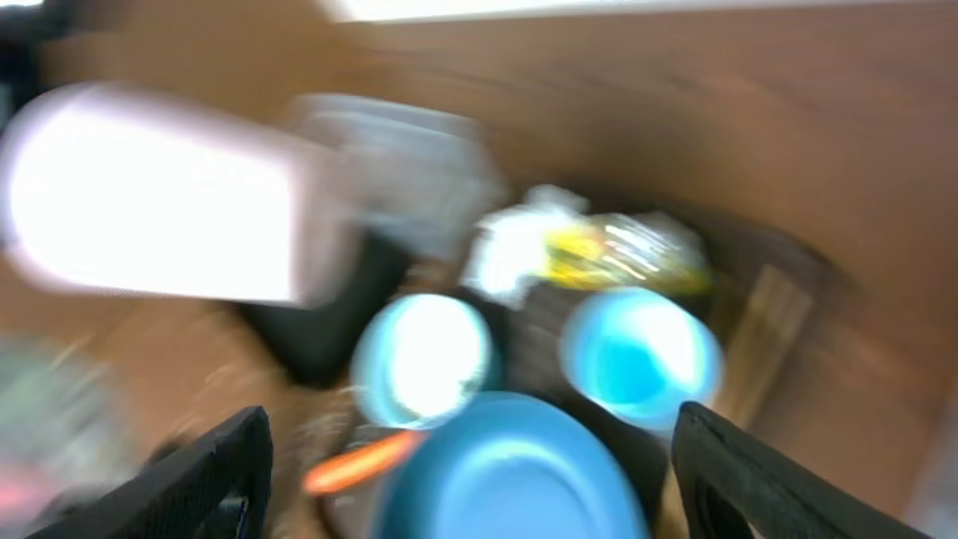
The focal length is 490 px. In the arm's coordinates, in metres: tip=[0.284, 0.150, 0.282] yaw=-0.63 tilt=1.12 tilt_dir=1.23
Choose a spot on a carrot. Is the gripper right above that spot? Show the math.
Carrot: pixel (364, 463)
Going straight down, the gripper lands: below the picture
Error right in the picture ≈ -0.279 m
Error up in the picture ≈ 0.082 m
Picture right, in the arm's axes = (cos(yaw), sin(yaw)) = (cos(-0.63), sin(-0.63)) = (0.808, -0.589)
Picture up, in the arm's axes = (-sin(yaw), cos(yaw)) = (0.589, 0.808)
Move = error right · picture right + error up · picture up = -0.279 · (0.808, -0.589) + 0.082 · (0.589, 0.808) = (-0.177, 0.231) m
New position = tip + move = (0.284, 0.150) + (-0.177, 0.231) = (0.107, 0.381) m
Length of the move = √((-0.177)² + 0.231²) = 0.291 m
Lined up (within 0.02 m)? 0.291 ≥ 0.02, so no
